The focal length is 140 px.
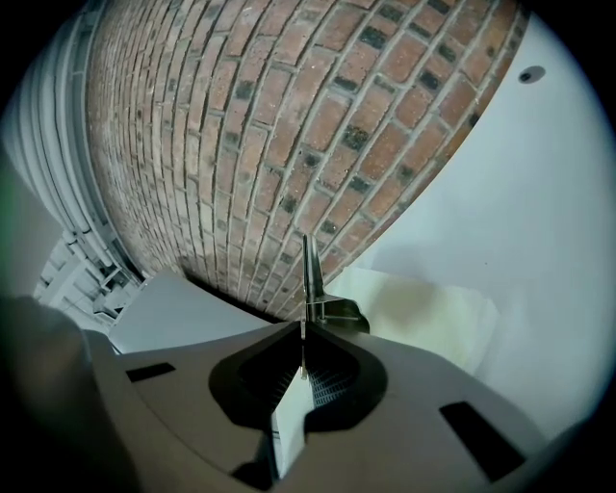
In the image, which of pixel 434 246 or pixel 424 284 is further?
pixel 434 246

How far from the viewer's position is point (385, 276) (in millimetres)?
162

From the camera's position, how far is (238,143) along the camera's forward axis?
0.261 metres

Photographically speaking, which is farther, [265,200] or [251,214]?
[251,214]

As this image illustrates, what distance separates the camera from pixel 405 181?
9.53 inches

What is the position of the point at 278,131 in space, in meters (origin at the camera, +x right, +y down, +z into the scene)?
(-0.053, -0.231, 0.235)

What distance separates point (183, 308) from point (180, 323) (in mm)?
72

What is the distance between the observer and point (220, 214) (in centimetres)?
39.9

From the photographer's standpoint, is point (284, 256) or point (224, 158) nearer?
point (224, 158)

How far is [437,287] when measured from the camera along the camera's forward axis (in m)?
0.095

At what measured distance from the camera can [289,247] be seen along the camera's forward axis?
0.429 meters

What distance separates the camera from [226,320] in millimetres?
618

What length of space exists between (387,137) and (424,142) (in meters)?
0.074

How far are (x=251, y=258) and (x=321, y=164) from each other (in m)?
0.386

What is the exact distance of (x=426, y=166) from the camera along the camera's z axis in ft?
0.690

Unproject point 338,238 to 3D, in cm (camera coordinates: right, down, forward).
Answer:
(8.5, -2.9, 37.0)

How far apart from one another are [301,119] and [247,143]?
125 millimetres
